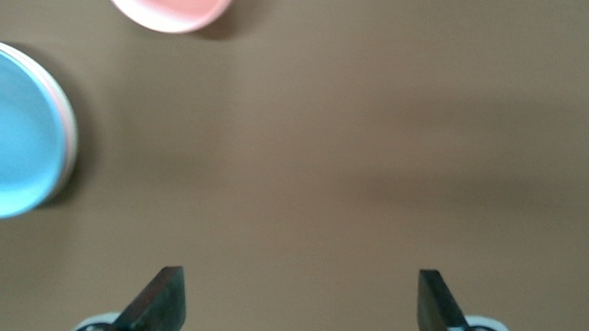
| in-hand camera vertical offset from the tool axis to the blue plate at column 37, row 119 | 4 centimeters up |
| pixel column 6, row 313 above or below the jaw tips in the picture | below |
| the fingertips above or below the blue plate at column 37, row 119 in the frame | below |
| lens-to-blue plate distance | 44 centimeters |
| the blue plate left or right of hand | left |
